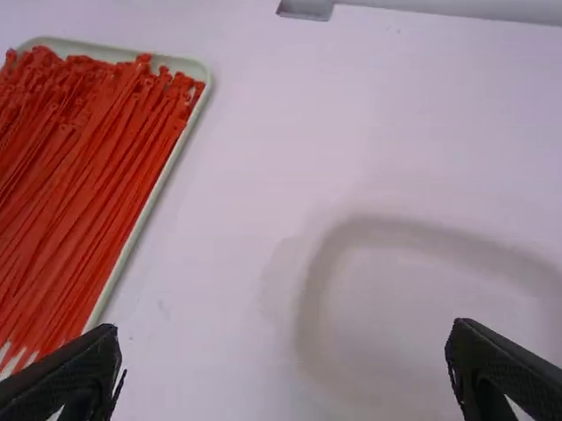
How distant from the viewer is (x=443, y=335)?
0.822ft

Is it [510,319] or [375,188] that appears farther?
[375,188]

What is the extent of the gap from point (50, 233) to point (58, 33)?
287mm

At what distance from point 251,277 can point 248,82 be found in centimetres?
21.0

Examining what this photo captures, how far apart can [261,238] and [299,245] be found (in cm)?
6.0

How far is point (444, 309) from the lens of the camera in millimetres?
258

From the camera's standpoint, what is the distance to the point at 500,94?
1.083 feet

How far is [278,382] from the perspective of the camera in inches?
10.01

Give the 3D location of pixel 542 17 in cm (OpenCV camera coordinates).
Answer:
(27.8, -20.5, 36.8)

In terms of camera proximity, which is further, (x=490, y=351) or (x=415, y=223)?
(x=415, y=223)

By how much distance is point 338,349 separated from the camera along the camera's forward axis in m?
0.26

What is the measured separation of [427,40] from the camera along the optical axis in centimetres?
36.9

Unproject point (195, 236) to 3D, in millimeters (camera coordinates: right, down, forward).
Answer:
(-75, 23, 309)

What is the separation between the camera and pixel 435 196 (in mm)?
297

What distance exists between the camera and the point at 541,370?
64mm

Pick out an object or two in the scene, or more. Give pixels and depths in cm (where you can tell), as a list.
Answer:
- white dish (425,262): 27.3 cm
- ties (69,174)

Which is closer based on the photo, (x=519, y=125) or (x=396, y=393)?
(x=396, y=393)

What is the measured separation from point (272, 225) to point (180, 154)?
122mm
